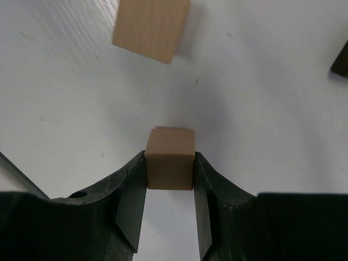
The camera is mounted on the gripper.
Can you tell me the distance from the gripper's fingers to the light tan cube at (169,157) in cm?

2.1 centimetres.

